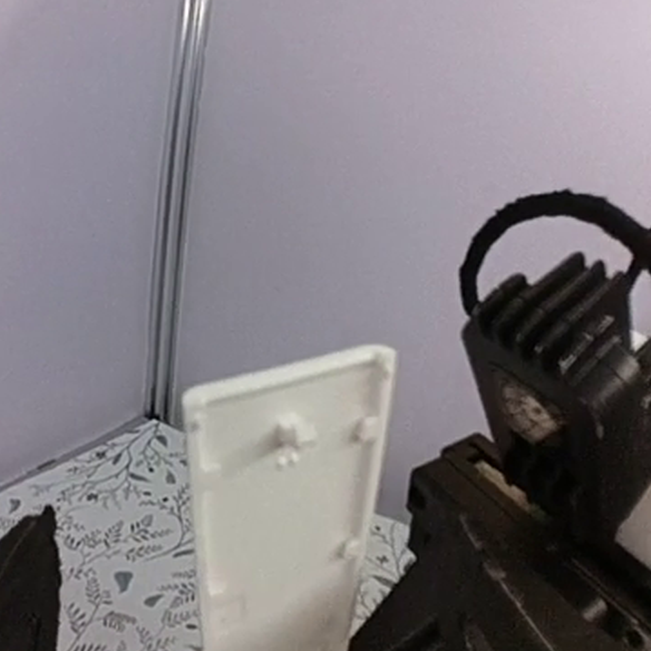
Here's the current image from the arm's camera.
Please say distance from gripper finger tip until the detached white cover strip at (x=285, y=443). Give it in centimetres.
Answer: around 3.0 centimetres
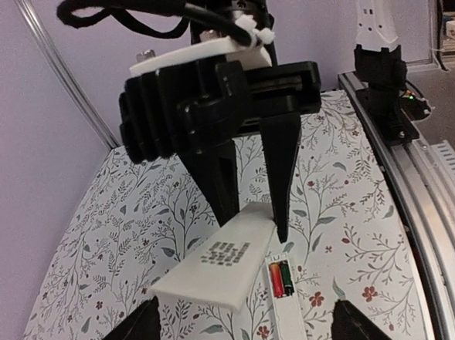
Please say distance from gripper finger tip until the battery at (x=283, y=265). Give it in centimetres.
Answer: around 22.3 centimetres
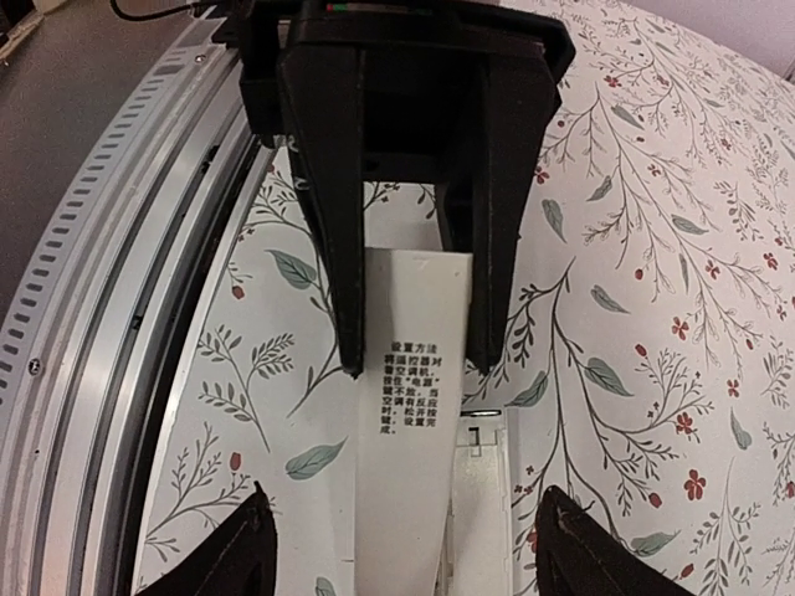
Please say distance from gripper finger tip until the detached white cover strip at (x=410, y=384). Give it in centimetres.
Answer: around 3.2 centimetres
